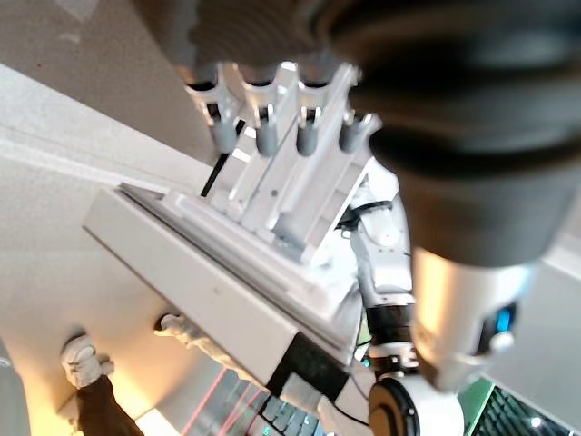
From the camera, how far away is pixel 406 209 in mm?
74

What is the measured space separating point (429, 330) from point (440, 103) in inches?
2.74

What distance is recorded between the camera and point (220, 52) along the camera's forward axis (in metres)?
0.083

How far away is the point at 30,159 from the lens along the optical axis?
0.622 meters

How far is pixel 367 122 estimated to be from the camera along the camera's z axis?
0.501 ft

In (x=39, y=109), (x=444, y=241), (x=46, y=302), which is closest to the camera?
(x=444, y=241)

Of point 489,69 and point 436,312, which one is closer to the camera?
point 489,69

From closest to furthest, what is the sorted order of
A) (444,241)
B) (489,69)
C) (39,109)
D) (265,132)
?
(489,69)
(444,241)
(265,132)
(39,109)

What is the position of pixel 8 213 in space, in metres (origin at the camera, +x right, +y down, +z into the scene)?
(-0.663, -0.050, 0.649)

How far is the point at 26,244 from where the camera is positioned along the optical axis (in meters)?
0.726

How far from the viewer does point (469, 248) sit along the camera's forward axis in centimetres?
6.5

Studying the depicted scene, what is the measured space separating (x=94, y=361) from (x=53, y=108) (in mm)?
980

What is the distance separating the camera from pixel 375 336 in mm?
335

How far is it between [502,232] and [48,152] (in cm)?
85.8

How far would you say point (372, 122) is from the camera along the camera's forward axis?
0.154 metres

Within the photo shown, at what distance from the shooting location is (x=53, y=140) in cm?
63.5

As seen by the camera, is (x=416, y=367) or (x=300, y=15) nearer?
(x=300, y=15)

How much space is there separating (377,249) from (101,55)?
0.710 m

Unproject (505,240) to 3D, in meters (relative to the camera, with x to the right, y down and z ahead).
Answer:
(0.045, 0.001, 0.061)

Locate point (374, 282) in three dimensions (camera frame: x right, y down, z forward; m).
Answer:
(0.094, 0.059, 0.346)

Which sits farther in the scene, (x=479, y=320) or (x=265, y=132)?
(x=265, y=132)

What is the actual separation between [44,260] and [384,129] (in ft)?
3.340

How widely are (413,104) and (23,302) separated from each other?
1.117 m
